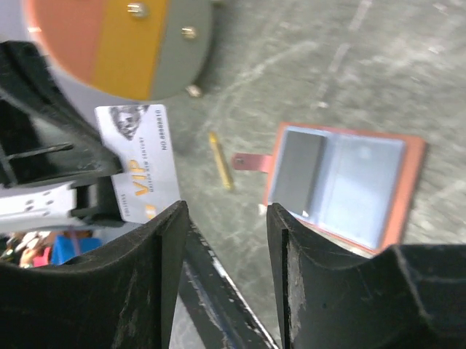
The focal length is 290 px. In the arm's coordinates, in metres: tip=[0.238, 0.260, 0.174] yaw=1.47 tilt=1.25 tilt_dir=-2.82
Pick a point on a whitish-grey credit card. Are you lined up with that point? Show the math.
Whitish-grey credit card: pixel (135, 131)
Going straight down, the gripper lands at: (375, 211)
Offset right in the image ~ -0.058 m
Offset up in the image ~ 0.047 m
Image right, in the arm's axes = (cos(yaw), sin(yaw)) = (cos(1.47), sin(1.47)) = (0.101, 0.995)
Image up, in the arm's axes = (-sin(yaw), cos(yaw)) = (-0.995, 0.101)
Move = offset right * image right + offset up * image up = -0.058 * (0.101, 0.995) + 0.047 * (-0.995, 0.101) = (-0.053, -0.053) m
New position = tip + move = (0.238, 0.260) + (-0.053, -0.053) = (0.185, 0.207) m
Length of the move = sqrt((-0.053)**2 + (-0.053)**2) = 0.075 m
Lined up (within 0.02 m)? 0.075 >= 0.02, so no
